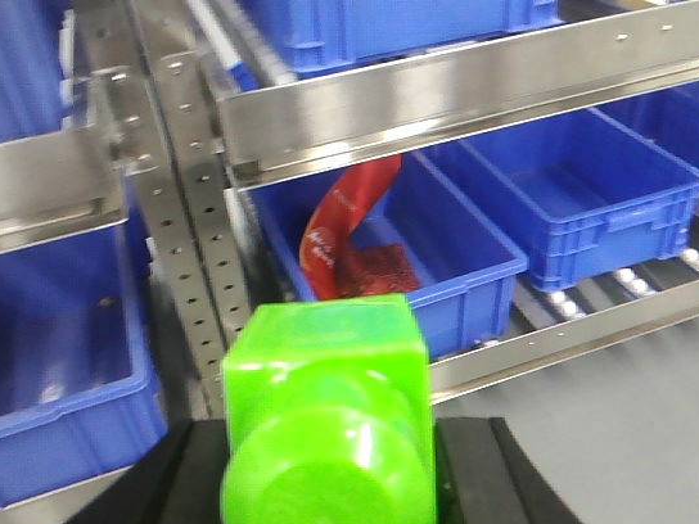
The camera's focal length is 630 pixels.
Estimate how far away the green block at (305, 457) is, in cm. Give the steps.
True size ≈ 3.1 cm
Edge pixels: (229, 460), (434, 453)
Size in pixels = sqrt((434 - 229)^2 + (460 - 453)^2) = 205 px
Distance = focal length * true size / size in pixels = 630 * 3.1 / 205 = 9.5 cm
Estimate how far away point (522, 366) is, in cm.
119.8
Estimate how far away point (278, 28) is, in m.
0.743
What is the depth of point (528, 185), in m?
1.455
